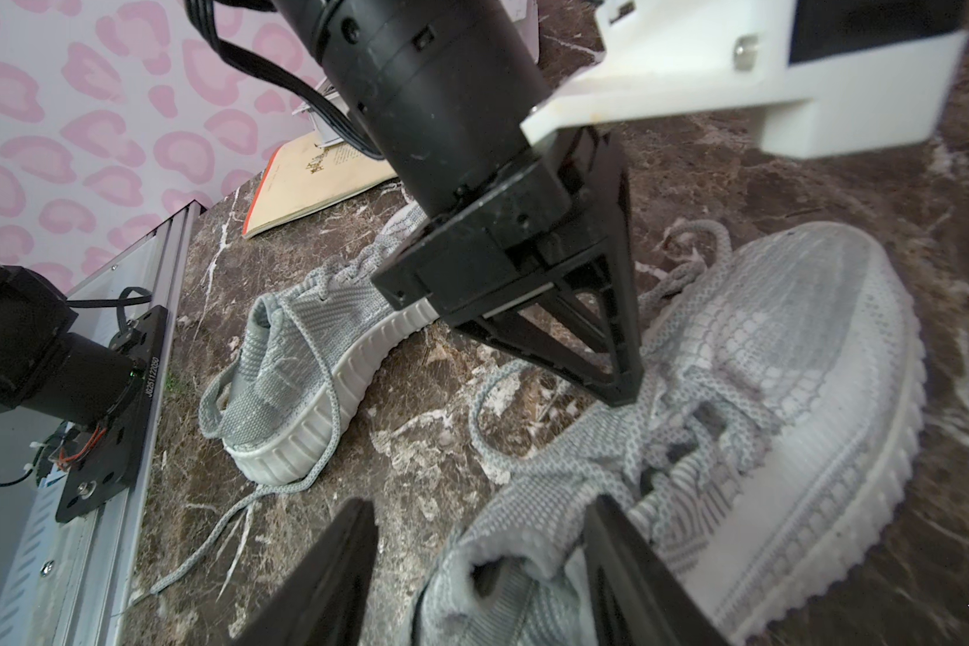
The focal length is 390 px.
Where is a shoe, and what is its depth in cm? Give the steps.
Position in the image: (323, 330)
Edge pixels: (270, 293), (374, 373)
Apparent span = √((374 - 270)² + (373 - 293)²) = 131 px
Actual span ≈ 7.8 cm
Depth = focal length · actual span / apparent span = 390 · 7.8 / 131 = 23.2 cm
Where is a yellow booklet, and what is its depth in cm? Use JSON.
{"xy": [311, 177], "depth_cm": 45.2}
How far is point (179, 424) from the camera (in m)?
0.330
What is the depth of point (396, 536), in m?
0.209
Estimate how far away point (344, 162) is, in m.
0.440
